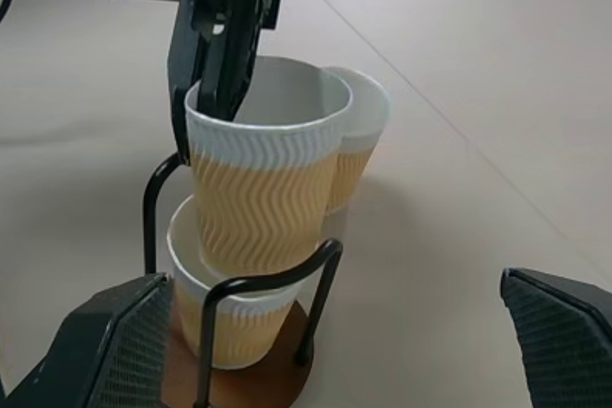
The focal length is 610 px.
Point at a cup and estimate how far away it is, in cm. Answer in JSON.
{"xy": [265, 167], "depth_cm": 23.5}
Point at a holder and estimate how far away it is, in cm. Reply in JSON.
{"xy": [257, 393], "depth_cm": 34.4}
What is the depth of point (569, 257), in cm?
46.0
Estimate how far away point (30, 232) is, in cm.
40.3
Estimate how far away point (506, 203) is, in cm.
48.9
